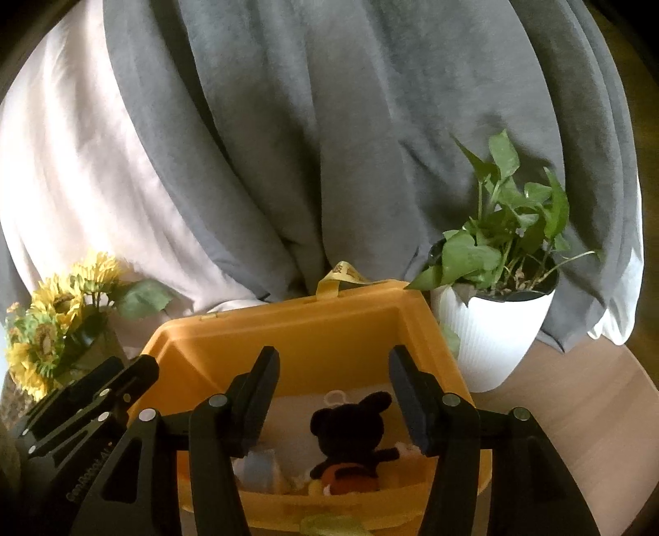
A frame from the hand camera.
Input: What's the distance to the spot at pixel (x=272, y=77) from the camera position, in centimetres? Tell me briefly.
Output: The camera is 21.5 cm from the spot at pixel (x=272, y=77).
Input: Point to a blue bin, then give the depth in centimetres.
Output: I don't see a blue bin.
